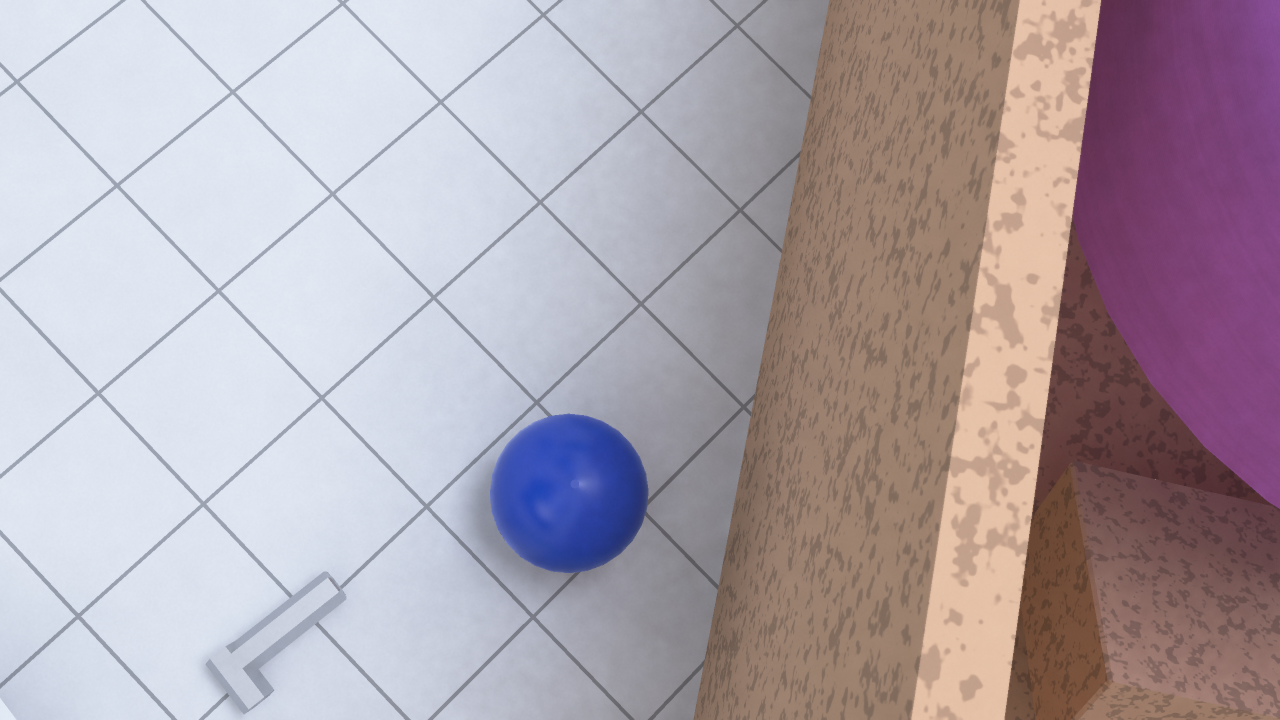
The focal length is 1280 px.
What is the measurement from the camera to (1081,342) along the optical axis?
366mm

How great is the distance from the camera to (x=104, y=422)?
13.08 inches

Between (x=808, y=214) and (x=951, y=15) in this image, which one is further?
(x=808, y=214)

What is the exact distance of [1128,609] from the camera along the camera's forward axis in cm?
29.5

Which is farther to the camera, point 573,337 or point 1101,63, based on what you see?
point 573,337

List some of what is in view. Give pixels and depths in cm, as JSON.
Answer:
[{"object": "ball", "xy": [569, 493], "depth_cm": 30.3}]

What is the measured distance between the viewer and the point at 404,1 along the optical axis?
366 millimetres

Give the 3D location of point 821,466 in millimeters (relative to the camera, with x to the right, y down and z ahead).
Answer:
(36, 21, 256)

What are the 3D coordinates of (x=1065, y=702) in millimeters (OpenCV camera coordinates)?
(99, 80, 298)

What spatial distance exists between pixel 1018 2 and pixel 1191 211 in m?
0.061

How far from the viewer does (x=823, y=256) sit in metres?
0.303

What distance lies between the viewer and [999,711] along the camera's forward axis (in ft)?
0.569

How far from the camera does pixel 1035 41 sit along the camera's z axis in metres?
0.195

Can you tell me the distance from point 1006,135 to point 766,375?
0.157 metres

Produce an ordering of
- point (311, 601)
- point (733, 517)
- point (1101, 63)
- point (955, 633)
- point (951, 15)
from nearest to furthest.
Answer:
point (955, 633) < point (951, 15) < point (1101, 63) < point (311, 601) < point (733, 517)

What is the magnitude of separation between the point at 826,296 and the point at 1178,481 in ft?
0.458

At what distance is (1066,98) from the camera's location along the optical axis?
19.4 cm

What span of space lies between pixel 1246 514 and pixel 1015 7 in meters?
0.185
